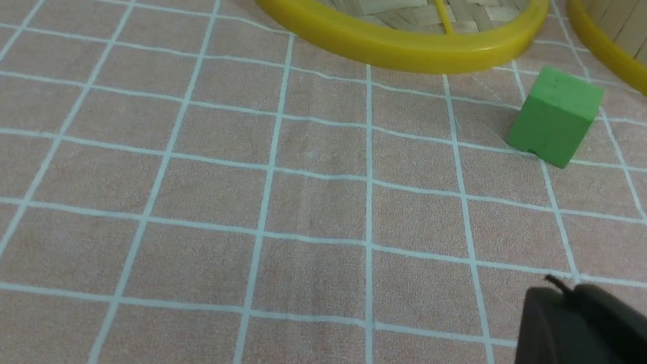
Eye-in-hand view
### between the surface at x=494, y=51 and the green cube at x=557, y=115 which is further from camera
surface at x=494, y=51

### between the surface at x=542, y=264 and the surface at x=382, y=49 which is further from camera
surface at x=382, y=49

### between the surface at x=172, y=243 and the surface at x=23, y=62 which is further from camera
surface at x=23, y=62

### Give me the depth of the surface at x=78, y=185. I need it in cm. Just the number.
26

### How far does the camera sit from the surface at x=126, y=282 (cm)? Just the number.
23

